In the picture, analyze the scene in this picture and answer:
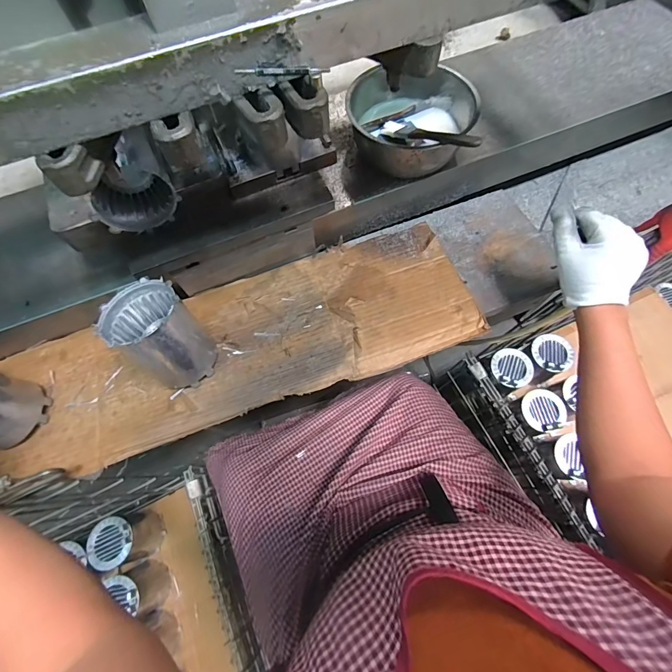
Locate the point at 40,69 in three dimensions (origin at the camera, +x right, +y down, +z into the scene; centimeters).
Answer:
(-18.7, -16.9, 22.3)

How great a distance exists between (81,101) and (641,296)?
1.160 meters

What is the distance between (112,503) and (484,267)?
76.1cm

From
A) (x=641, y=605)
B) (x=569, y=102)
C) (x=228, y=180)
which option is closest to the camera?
(x=641, y=605)

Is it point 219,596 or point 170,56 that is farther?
point 219,596

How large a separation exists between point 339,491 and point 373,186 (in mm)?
478

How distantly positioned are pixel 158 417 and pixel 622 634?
484mm

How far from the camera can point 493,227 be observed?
582 millimetres

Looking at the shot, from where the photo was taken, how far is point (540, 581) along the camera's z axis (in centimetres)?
24.5

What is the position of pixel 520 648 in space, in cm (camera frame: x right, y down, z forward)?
(10.9, 18.4, 21.2)

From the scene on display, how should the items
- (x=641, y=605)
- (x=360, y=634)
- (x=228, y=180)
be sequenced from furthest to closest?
(x=228, y=180) → (x=360, y=634) → (x=641, y=605)

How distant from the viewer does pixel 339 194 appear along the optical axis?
0.549 metres

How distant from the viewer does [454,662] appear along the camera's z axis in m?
0.218

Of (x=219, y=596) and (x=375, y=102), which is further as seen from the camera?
(x=219, y=596)

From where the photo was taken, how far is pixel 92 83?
0.744ft

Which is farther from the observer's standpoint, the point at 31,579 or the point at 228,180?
the point at 228,180

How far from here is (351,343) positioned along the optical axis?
0.501 m

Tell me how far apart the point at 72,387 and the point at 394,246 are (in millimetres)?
514

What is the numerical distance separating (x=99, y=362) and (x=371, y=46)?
516 millimetres

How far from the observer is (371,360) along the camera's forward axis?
49.1cm

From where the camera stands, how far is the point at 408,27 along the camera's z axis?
0.274 meters

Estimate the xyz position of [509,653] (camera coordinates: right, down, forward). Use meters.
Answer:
(0.102, 0.187, 0.212)

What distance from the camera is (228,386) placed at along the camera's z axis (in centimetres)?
48.7
